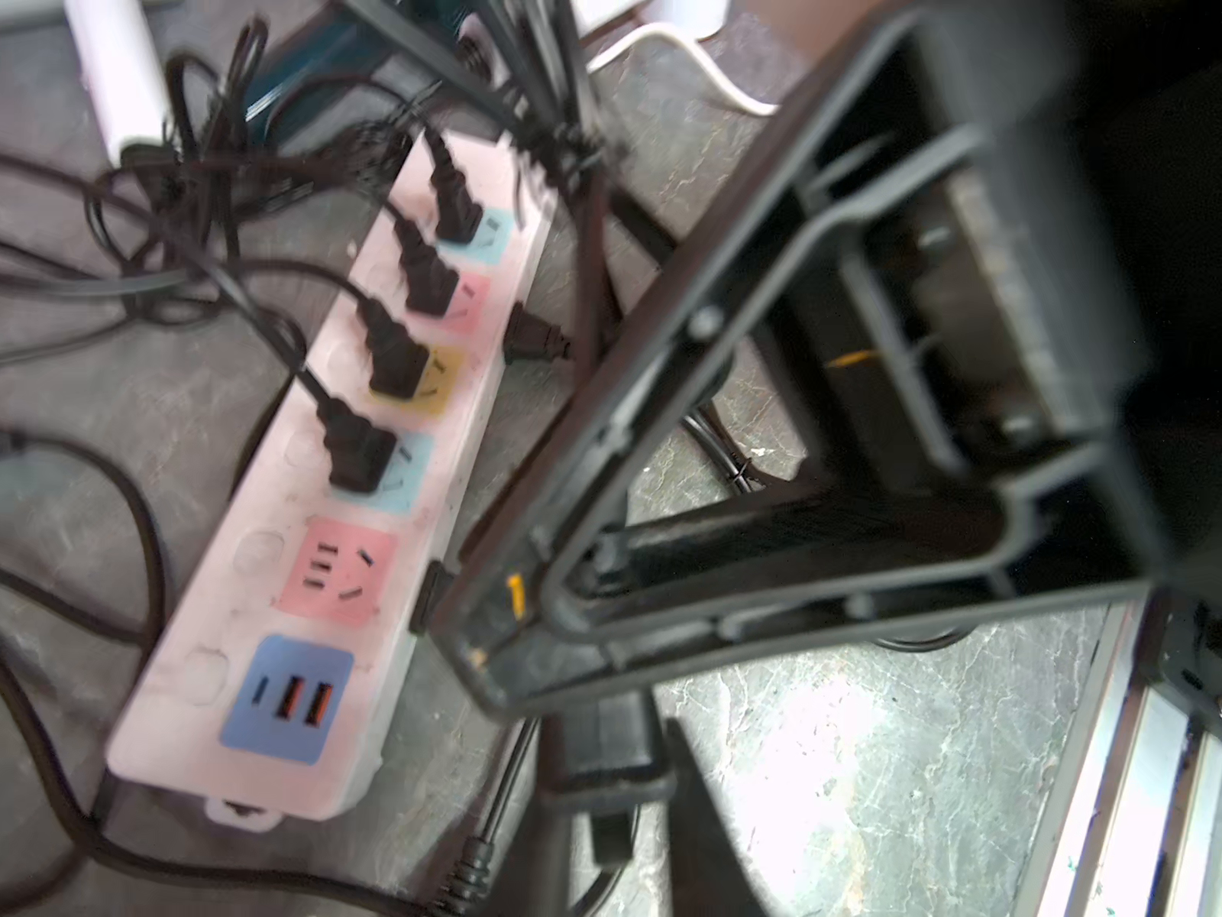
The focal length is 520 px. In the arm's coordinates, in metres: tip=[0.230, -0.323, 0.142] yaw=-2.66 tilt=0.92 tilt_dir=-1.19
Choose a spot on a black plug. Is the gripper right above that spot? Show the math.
Black plug: at (434, 278)
Going straight down, the gripper lands at: (619, 746)
Error right in the image ~ -0.073 m
Error up in the image ~ 0.173 m
Image right, in the arm's axes = (cos(yaw), sin(yaw)) = (cos(-2.66), sin(-2.66)) = (-0.886, -0.463)
Image up, in the arm's axes = (-sin(yaw), cos(yaw)) = (0.463, -0.886)
Move = error right * image right + error up * image up = -0.073 * (-0.886, -0.463) + 0.173 * (0.463, -0.886) = (0.145, -0.119) m
Goal = tip + move = (0.230, -0.323) + (0.145, -0.119) = (0.375, -0.442) m
Length of the move = sqrt(0.145**2 + (-0.119)**2) = 0.188 m
Lined up (within 0.02 m)? 0.188 >= 0.02, so no
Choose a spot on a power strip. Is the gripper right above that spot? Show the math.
Power strip: at (255, 720)
Going straight down, the gripper lands at: (619, 746)
Error right in the image ~ -0.112 m
Error up in the image ~ 0.004 m
Image right, in the arm's axes = (cos(yaw), sin(yaw)) = (cos(-2.66), sin(-2.66)) = (-0.886, -0.463)
Image up, in the arm's axes = (-sin(yaw), cos(yaw)) = (0.463, -0.886)
Move = error right * image right + error up * image up = -0.112 * (-0.886, -0.463) + 0.004 * (0.463, -0.886) = (0.101, 0.048) m
Goal = tip + move = (0.230, -0.323) + (0.101, 0.048) = (0.331, -0.275) m
Length of the move = sqrt(0.101**2 + 0.048**2) = 0.112 m
Lined up (within 0.02 m)? 0.112 >= 0.02, so no
